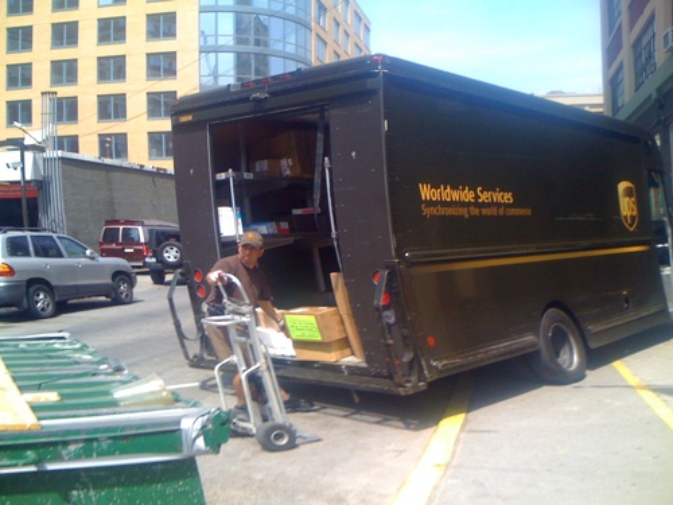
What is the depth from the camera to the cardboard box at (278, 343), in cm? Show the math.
Edges: (257, 327), (294, 356)
True size across the view ≈ 44.4 cm
Apparent size = √((294 - 257)² + (356 - 327)²) = 47 px
Focal length ≈ 740 px
Depth = focal length · true size / apparent size = 740 · 44.4 / 47 = 699.1 cm
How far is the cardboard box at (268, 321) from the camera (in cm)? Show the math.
Edges: (256, 308), (279, 330)
True size across the view ≈ 31.0 cm
Apparent size = √((279 - 256)² + (330 - 308)²) = 32 px
Depth = focal length · true size / apparent size = 740 · 31.0 / 32 = 716.9 cm
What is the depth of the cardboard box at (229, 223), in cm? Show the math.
Edges: (229, 206), (229, 236)
True size across the view ≈ 31.0 cm
Apparent size = 236 - 206 = 30 px
Depth = focal length · true size / apparent size = 740 · 31.0 / 30 = 764.7 cm
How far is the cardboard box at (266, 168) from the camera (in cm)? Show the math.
Edges: (252, 166), (280, 167)
True size across the view ≈ 29.9 cm
Apparent size = √((280 - 252)² + (167 - 166)²) = 28 px
Depth = focal length · true size / apparent size = 740 · 29.9 / 28 = 790.2 cm
